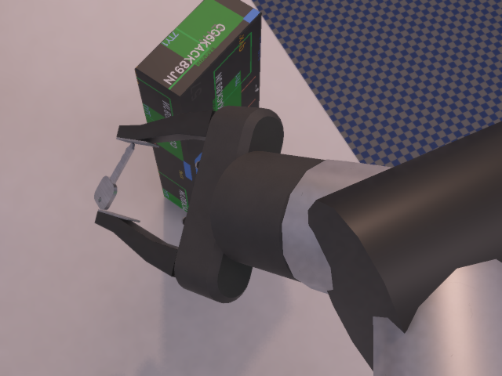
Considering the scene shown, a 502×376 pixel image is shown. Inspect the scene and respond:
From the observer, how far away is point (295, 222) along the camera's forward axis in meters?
0.331

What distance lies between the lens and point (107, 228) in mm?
492

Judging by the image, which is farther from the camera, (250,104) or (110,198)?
(250,104)

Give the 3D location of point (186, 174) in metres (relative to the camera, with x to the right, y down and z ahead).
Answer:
(-0.052, -0.011, 0.578)

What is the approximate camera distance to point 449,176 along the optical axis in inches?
11.06

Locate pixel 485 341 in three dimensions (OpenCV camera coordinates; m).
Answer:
(0.080, 0.052, 0.243)

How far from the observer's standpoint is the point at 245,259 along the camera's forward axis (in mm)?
375

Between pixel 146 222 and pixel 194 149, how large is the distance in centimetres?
13.0

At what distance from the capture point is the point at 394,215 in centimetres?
27.0

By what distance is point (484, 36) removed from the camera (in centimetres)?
158.7

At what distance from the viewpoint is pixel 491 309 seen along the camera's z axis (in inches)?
9.88

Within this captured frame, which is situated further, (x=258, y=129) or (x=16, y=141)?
(x=16, y=141)

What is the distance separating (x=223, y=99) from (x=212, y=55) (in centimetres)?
5.5

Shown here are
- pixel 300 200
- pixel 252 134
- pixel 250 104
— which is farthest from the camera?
pixel 250 104

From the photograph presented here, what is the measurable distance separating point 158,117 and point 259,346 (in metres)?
0.212

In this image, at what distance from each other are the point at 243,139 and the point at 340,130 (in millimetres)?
1099

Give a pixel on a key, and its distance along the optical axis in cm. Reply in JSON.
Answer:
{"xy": [108, 183], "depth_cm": 51.0}

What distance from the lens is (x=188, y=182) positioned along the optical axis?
0.590 m
